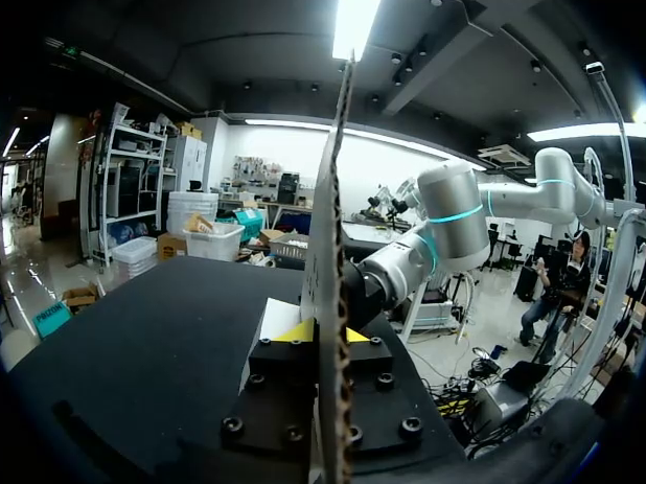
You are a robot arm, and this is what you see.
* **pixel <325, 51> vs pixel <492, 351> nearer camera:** pixel <492, 351>
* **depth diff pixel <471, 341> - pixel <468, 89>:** -2.9 feet
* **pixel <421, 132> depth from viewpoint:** 13.7 feet
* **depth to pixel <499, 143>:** 11.4 feet
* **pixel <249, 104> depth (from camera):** 13.2 feet
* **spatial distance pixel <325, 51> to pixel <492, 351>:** 14.2 feet
